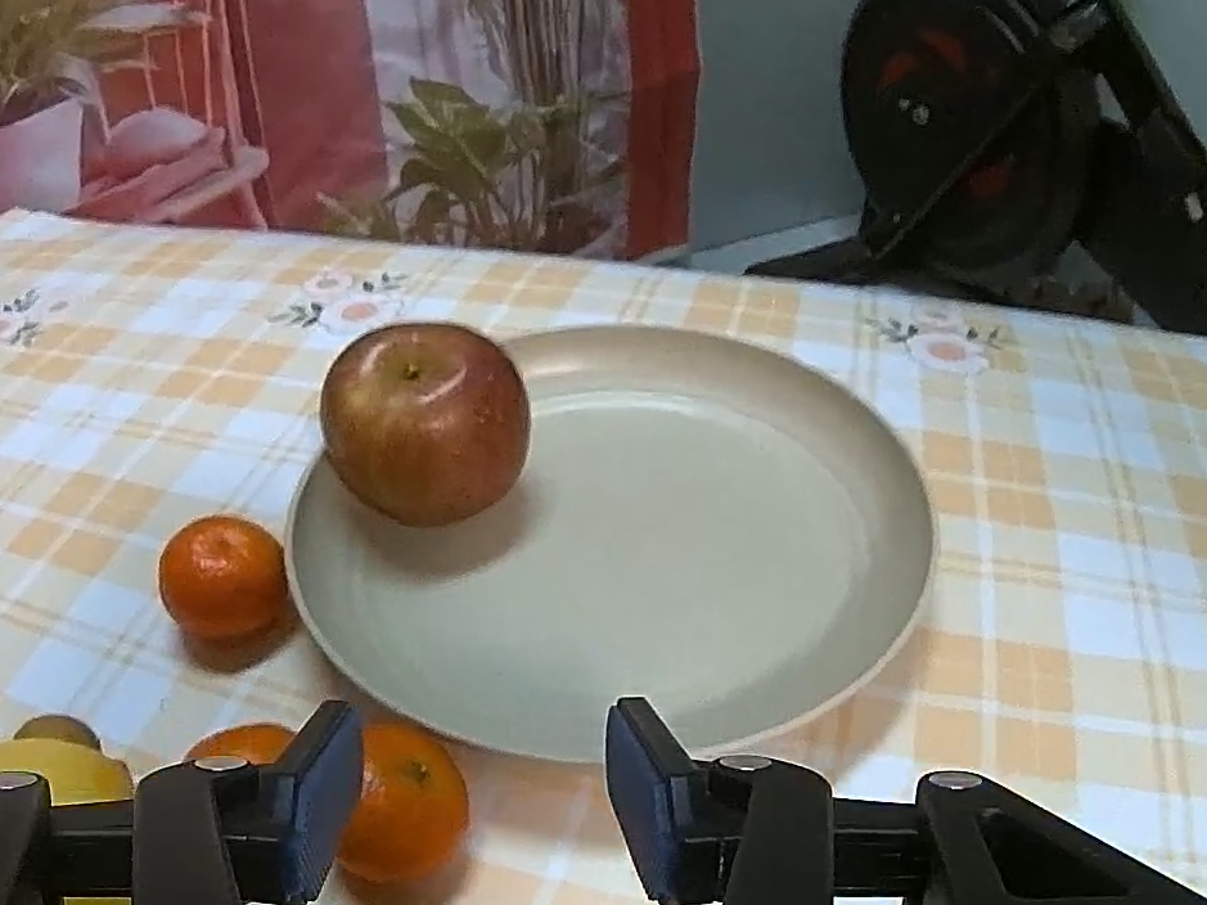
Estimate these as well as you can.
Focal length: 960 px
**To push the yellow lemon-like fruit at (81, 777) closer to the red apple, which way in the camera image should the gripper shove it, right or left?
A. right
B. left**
A. right

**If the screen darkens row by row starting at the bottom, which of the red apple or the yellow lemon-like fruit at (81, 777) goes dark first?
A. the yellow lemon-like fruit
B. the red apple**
A. the yellow lemon-like fruit

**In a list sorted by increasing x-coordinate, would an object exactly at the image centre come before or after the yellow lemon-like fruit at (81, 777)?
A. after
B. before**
A. after

